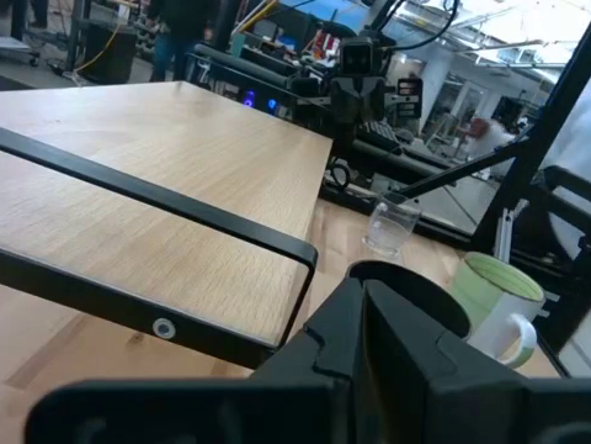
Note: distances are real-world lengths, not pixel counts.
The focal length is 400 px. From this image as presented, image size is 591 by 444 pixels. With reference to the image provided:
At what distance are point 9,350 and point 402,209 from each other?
52.2 centimetres

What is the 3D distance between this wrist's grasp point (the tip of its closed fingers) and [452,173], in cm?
77.1

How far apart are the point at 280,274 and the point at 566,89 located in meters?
0.738

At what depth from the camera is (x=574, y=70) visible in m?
0.648

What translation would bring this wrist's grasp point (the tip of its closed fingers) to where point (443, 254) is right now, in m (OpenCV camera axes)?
(0.276, 0.044, 0.660)

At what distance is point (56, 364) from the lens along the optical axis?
0.279 m

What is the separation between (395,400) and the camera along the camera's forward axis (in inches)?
2.90

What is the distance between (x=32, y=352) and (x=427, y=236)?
0.729m

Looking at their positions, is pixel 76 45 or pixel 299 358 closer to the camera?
pixel 299 358

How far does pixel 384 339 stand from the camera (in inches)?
3.15

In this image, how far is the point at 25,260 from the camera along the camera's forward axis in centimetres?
13.3

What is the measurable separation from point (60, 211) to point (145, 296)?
2.29 inches

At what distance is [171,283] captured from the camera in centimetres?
14.5

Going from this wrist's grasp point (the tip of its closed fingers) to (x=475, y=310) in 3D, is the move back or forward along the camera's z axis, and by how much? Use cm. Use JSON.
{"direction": "forward", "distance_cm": 30.8}

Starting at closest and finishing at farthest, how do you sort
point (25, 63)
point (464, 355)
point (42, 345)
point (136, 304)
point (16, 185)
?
point (464, 355)
point (136, 304)
point (16, 185)
point (42, 345)
point (25, 63)

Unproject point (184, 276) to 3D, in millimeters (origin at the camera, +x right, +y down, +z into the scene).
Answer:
(-41, 20, 150)

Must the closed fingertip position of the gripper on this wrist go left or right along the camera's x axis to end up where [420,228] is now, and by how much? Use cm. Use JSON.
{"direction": "right", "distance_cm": 25.0}

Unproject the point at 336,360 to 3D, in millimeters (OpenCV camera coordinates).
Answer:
(7, 22, 62)

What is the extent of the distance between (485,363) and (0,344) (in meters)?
0.321

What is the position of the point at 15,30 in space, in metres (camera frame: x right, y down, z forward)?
(-2.507, -1.720, 3.772)

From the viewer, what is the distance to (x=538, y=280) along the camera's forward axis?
2.603 ft

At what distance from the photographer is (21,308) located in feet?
1.016

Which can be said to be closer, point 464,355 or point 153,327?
point 464,355

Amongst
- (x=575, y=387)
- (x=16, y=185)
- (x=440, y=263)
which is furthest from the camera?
(x=440, y=263)

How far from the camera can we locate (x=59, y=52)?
12.376ft

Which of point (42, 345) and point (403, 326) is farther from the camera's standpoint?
point (42, 345)

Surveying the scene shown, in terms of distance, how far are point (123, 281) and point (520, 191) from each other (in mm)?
817
